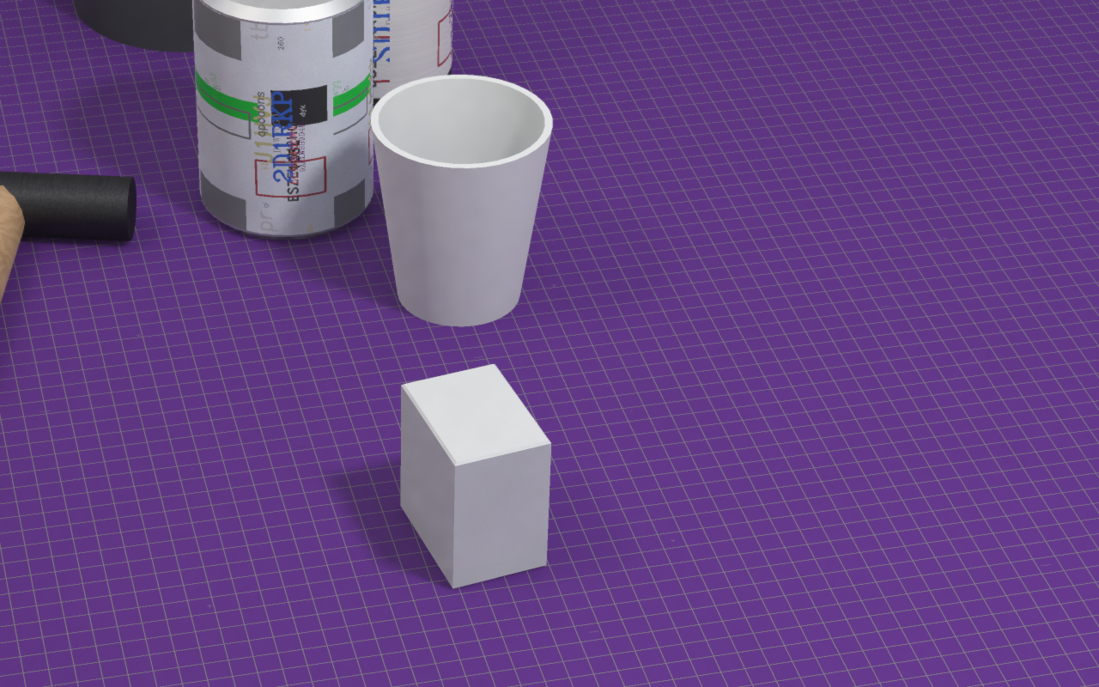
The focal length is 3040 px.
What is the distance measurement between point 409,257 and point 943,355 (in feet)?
0.72

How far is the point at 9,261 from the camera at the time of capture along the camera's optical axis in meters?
1.23

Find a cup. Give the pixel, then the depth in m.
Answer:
[460,207], 1.187 m

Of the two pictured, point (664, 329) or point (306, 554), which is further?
point (664, 329)

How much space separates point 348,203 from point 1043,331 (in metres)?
0.29

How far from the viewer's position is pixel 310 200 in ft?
4.15

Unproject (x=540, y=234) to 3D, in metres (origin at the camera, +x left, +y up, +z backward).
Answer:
(0.004, 0.046, -1.288)

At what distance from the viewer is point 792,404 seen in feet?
3.92

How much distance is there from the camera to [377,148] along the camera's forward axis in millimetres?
1197

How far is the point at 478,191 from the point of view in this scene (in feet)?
3.88

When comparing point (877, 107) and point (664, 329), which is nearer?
point (664, 329)

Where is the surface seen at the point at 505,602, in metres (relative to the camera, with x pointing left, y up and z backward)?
(0.016, -0.093, -1.088)

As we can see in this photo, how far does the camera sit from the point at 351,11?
1.23 metres

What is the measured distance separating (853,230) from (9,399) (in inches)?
14.44

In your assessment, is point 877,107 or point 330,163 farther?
point 877,107

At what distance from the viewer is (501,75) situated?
1.40 meters

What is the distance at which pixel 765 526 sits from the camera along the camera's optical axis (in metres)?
1.13

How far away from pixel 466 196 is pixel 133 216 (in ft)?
0.56
